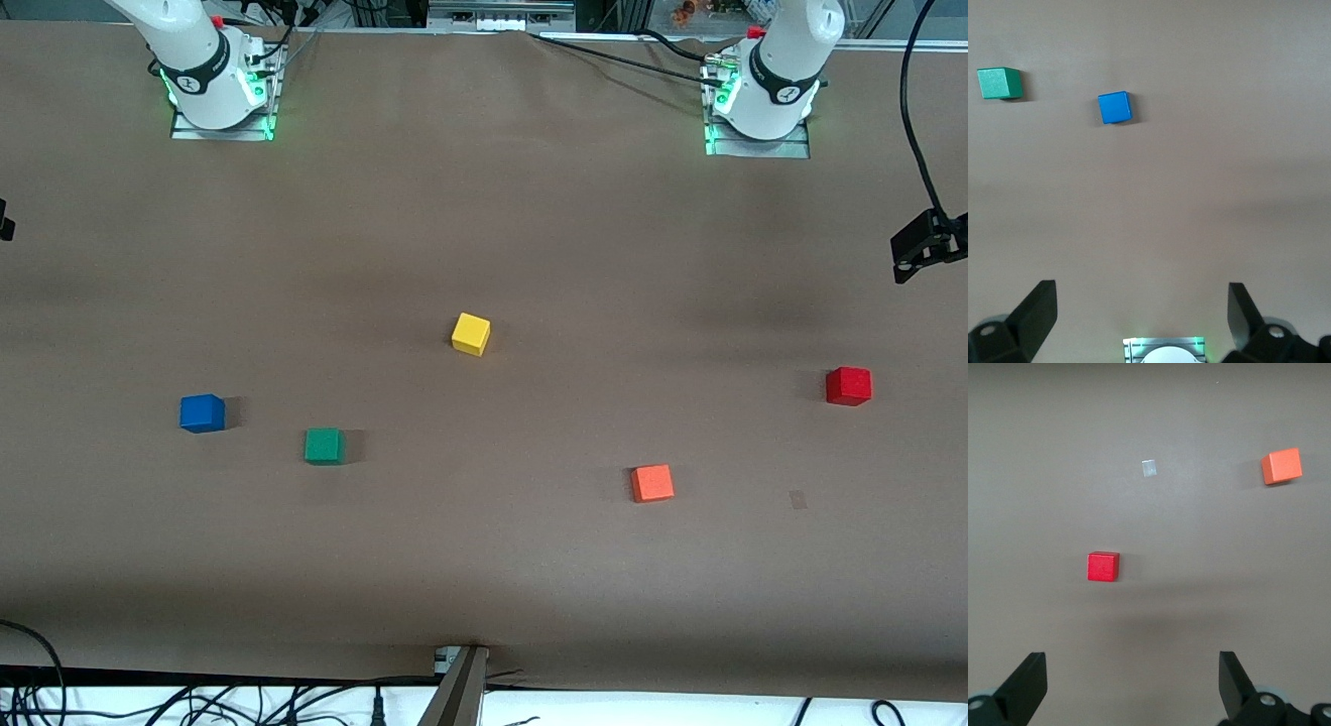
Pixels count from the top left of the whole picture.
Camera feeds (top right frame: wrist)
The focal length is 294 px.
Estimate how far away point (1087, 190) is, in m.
0.60
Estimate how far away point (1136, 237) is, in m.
0.63
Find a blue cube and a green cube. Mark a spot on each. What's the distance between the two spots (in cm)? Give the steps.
Blue cube: at (1115, 107), depth ≈ 50.8 cm
Green cube: at (998, 83), depth ≈ 49.1 cm
Offset in the image plane ≈ 19.8 cm
Depth offset = 50.8 − 49.1 = 1.7 cm
Total distance = √(offset in the image plane² + depth offset²) = √(19.8² + 1.7²) = 19.9 cm
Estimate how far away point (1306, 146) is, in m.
0.58
